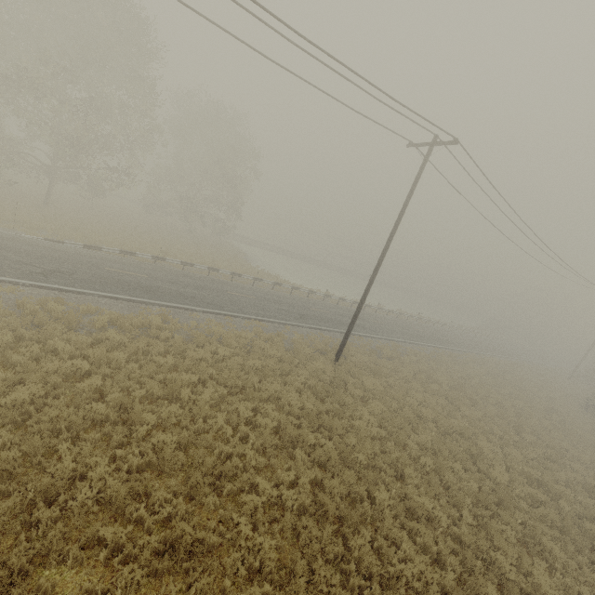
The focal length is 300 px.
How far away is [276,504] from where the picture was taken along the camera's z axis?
7.38m

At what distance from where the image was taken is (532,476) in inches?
479

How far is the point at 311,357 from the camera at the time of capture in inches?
639

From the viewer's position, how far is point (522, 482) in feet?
39.4

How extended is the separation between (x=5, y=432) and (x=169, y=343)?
592 centimetres

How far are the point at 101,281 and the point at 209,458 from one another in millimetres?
12230

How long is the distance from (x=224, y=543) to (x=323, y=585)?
83.2 inches

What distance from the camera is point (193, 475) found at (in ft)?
21.9

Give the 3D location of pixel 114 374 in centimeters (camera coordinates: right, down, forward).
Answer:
(-575, 241, 937)

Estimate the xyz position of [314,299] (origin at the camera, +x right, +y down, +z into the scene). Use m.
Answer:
(1.72, 0.23, 29.70)

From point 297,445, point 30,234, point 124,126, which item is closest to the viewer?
point 297,445

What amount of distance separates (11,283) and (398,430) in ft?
55.3

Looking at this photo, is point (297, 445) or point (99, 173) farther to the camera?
point (99, 173)

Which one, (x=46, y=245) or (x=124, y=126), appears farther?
(x=124, y=126)

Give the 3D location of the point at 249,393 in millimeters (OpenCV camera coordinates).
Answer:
(-1695, 3406, 10531)

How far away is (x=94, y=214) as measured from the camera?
29938 mm

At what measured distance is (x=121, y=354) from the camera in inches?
391

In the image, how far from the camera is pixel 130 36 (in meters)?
22.1

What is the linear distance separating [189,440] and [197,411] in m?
1.15

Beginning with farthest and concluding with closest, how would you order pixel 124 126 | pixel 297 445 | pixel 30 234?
1. pixel 124 126
2. pixel 30 234
3. pixel 297 445

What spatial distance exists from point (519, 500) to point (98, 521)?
1297cm

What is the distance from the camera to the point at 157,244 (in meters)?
26.5
